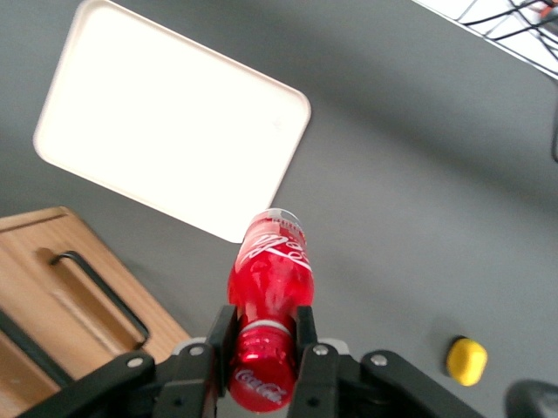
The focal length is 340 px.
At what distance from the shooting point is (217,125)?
537mm

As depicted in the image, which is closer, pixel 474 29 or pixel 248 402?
pixel 248 402

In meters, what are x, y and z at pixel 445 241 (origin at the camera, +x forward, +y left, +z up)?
(0.583, -0.282, -0.056)

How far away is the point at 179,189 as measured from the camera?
1.806ft

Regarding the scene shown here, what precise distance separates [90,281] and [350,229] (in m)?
0.40

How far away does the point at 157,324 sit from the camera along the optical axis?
533 millimetres

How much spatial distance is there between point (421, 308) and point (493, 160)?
285 millimetres

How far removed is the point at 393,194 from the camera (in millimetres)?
567

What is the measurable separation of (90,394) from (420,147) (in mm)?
566

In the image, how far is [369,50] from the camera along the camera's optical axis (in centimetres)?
52.9

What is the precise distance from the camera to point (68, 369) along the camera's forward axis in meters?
0.35

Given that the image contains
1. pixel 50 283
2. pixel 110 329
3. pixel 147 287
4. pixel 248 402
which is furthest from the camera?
pixel 147 287

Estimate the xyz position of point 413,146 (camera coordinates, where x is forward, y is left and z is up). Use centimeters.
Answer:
(55.5, -21.6, 10.4)

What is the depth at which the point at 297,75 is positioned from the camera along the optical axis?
1.739 feet

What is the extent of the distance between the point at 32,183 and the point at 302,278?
0.57 meters

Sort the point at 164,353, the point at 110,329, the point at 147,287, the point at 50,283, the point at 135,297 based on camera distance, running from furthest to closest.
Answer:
the point at 147,287 → the point at 135,297 → the point at 164,353 → the point at 110,329 → the point at 50,283

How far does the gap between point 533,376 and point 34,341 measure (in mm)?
803

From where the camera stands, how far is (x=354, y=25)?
522mm

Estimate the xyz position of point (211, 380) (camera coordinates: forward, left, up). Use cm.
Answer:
(10.1, 2.2, -5.2)

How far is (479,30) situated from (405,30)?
0.12 m

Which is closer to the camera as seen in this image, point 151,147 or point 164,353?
point 164,353

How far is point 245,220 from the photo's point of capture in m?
0.56
